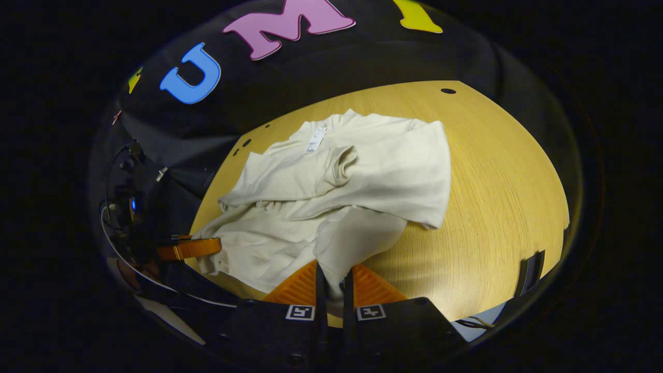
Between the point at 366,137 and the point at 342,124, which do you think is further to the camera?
the point at 342,124

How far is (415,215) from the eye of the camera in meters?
0.20

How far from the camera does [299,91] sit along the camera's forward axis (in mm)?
528

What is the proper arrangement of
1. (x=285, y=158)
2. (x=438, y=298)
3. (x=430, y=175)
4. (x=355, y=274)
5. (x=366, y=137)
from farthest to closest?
1. (x=285, y=158)
2. (x=366, y=137)
3. (x=430, y=175)
4. (x=438, y=298)
5. (x=355, y=274)

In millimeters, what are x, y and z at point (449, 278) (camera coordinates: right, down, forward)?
(153, 130, 145)

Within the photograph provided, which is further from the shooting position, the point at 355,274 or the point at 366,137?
the point at 366,137

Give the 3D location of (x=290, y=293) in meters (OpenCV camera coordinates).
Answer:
(-0.025, 0.072, 0.082)

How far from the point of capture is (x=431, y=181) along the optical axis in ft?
0.72

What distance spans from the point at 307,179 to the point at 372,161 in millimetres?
124

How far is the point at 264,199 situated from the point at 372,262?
230mm

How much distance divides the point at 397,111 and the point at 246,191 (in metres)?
0.45

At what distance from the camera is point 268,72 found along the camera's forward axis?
406mm

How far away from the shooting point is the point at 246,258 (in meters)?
0.22

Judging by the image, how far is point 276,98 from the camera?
54.0cm

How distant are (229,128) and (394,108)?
2.331 feet

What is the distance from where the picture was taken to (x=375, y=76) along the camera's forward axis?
1.547ft

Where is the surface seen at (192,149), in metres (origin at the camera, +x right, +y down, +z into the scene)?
(-0.769, -0.260, 0.648)

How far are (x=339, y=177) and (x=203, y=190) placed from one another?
3.243 feet

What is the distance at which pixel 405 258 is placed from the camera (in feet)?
0.62

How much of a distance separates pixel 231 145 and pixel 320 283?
90.5cm

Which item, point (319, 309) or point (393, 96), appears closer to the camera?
point (319, 309)

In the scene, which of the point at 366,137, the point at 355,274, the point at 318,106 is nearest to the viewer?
the point at 355,274

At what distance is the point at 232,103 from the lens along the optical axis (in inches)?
19.75
